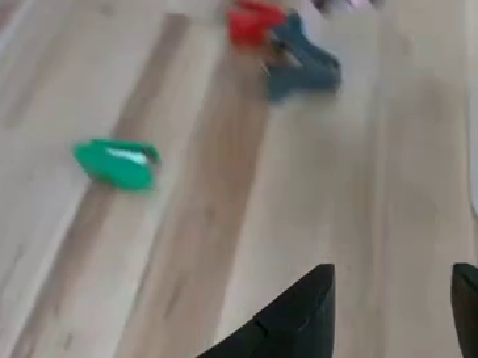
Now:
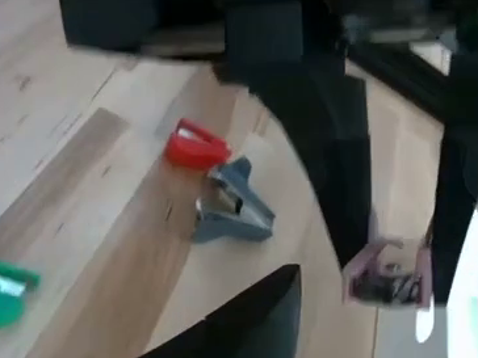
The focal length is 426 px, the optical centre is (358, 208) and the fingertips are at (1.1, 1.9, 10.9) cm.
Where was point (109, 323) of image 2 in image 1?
[218, 178]
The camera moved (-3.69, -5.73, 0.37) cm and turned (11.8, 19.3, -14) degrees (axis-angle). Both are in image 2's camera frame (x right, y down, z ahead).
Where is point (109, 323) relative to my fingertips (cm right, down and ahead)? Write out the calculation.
In image 1: (218, 178)
Lens distortion: small
Corrected for the turn = (218, 178) rotated by (-11.8, -19.3, 14) degrees = (36, 209)
Parallax in y = 209 - 323 = -114 px
Pixels from centre = 209 - 208 = 1 px
Depth = (focal length · move down - pixels from centre · move ahead) / parallax = (426 · (-5.73) - 1 · 0.37) / (-114) = (-2440.98 - 0.37) / (-114) = -2441.35 / (-114) = 21.4 cm
Right of the camera ≈ -12.7 cm
Down from the camera ≈ 5.9 cm
Offset = (right, down, depth) - fingertips = (-12.7, 5.9, 21.4) - (1.1, 1.9, 10.9) = (-13.8, 4.0, 10.5) cm
Between the fingers? no
